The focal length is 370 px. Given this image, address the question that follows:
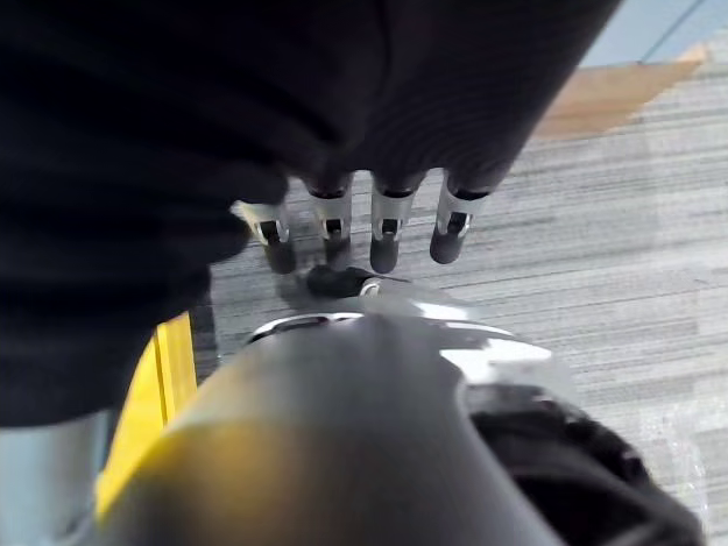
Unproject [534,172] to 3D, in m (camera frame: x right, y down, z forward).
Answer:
(0.290, -0.171, 0.654)

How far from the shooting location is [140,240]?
0.062 metres

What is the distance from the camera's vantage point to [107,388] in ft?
0.266

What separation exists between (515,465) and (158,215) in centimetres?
8.1

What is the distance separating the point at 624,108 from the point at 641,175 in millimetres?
128

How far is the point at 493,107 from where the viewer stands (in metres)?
0.080

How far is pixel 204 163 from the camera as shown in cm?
6.1

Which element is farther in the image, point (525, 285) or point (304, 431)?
point (525, 285)

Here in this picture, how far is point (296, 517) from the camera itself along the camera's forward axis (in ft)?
0.212

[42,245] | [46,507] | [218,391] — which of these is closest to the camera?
[42,245]

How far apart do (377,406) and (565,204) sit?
26.26 inches

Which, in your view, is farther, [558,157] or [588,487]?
[558,157]

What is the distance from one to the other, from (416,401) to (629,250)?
69.9 cm

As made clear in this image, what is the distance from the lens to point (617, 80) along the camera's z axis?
519 millimetres

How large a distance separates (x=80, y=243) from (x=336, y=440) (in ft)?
0.207

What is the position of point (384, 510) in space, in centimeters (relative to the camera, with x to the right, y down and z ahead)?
(0.4, 4.3, 6.5)

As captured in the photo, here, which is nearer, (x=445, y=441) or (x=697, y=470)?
(x=445, y=441)

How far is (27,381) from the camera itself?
0.070 meters

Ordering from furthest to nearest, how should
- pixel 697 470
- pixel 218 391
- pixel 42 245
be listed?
pixel 697 470 → pixel 218 391 → pixel 42 245

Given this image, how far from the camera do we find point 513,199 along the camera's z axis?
65.0 cm

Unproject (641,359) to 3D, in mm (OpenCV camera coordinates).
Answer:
(460, 144, 630)

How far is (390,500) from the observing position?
67 millimetres

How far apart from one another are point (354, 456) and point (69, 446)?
0.066 meters
